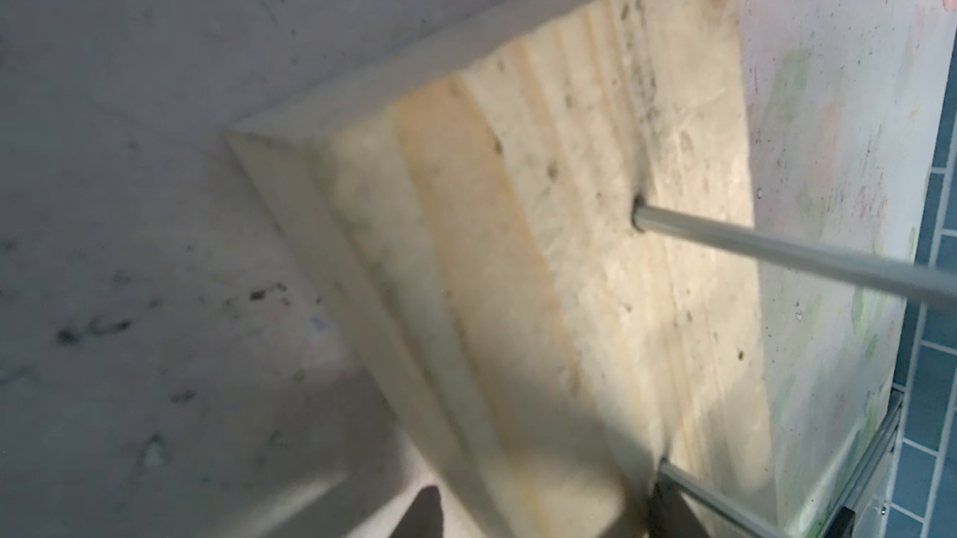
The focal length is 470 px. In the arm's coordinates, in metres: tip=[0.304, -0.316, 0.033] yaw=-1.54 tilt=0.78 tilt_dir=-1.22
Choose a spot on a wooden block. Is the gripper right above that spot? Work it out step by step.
Wooden block: pixel (556, 342)
Where the gripper would land: (544, 493)
Error right in the image: about -0.009 m (as if seen from straight overhead; perspective puts the point's pixel right of the landing spot)
Error up in the image: about 0.038 m
Image right, in the arm's axes = (cos(yaw), sin(yaw)) = (cos(-1.54), sin(-1.54)) = (0.031, -1.000)
Image up, in the arm's axes = (-sin(yaw), cos(yaw)) = (1.000, 0.031)
Move = error right * image right + error up * image up = -0.009 * (0.031, -1.000) + 0.038 * (1.000, 0.031) = (0.038, 0.010) m
New position = tip + move = (0.304, -0.316) + (0.038, 0.010) = (0.342, -0.306) m
Length of the move = sqrt(0.038^2 + 0.010^2) = 0.039 m
Lined up (within 0.02 m)? 0.039 >= 0.02, so no
